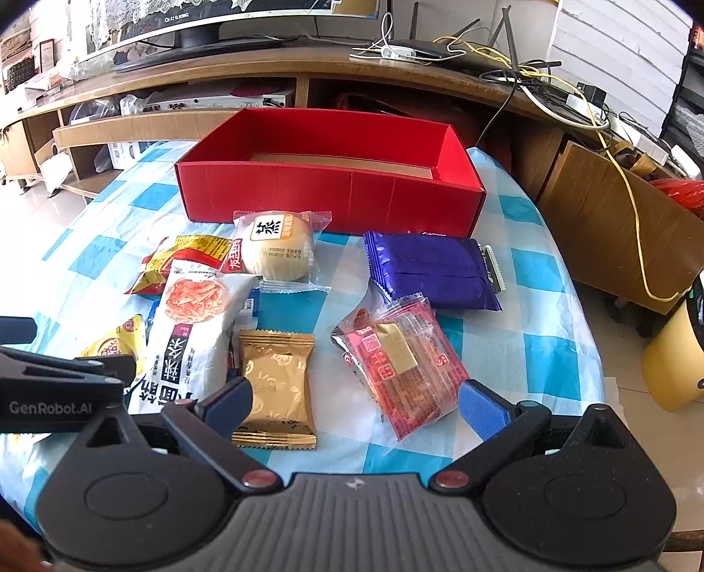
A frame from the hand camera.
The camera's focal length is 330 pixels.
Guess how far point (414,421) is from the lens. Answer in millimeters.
The camera is 175 millimeters from point (414,421).
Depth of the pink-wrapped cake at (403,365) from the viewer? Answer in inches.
It's about 7.4 inches away.
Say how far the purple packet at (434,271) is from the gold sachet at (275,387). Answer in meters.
It comes to 0.140 meters.
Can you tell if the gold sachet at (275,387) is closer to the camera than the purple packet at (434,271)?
yes
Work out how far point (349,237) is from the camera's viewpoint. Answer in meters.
0.300 meters or so.
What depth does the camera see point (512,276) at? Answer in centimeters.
It's roughly 28.5 centimeters from the lens.
